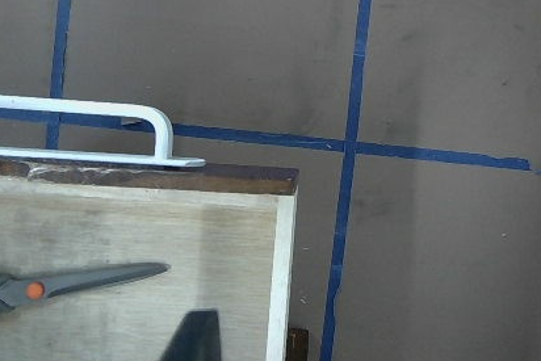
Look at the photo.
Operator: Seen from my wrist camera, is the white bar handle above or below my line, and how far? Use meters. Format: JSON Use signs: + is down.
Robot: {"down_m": -0.031}
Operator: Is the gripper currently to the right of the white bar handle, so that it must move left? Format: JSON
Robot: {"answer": true}
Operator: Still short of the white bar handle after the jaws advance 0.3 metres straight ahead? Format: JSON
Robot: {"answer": false}
